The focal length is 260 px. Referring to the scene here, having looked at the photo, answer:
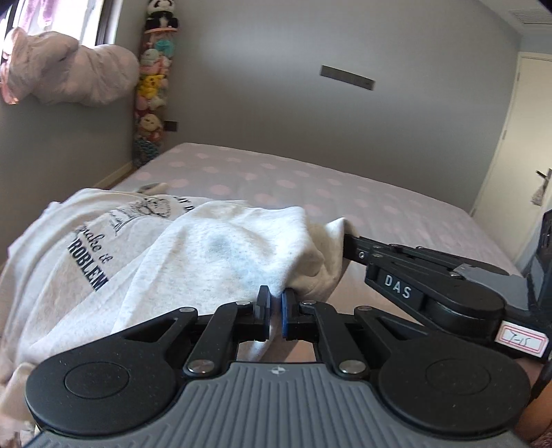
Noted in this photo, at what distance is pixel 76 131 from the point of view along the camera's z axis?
3.691ft

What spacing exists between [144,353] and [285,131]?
2034 mm

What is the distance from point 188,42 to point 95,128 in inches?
39.65

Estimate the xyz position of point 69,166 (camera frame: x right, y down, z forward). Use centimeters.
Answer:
(-127.1, -40.1, 115.8)

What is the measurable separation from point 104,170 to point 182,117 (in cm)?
78.5

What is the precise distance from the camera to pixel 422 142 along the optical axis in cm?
182.5

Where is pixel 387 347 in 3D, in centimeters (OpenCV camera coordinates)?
(3.3, 3.5, 6.7)

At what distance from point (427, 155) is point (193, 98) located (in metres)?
2.028

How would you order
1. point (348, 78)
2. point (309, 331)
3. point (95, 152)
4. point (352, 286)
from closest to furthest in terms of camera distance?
point (309, 331) < point (352, 286) < point (95, 152) < point (348, 78)

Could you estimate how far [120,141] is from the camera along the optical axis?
1.654 m

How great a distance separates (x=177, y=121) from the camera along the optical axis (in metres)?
1.924

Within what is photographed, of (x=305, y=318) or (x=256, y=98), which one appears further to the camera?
(x=256, y=98)

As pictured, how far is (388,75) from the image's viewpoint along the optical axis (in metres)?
1.602

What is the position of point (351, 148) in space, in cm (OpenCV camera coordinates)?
(60.5, -67.2, 193.0)

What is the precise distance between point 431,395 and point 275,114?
2.050 m

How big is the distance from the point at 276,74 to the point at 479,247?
5.805ft

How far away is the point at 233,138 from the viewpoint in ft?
6.492

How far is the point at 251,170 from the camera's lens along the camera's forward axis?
1.013 m

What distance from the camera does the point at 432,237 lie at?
0.866m

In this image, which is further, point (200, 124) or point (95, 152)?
point (200, 124)

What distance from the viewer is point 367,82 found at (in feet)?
5.441

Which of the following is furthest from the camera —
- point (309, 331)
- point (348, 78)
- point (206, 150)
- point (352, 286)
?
point (348, 78)

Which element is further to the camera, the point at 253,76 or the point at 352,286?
the point at 253,76
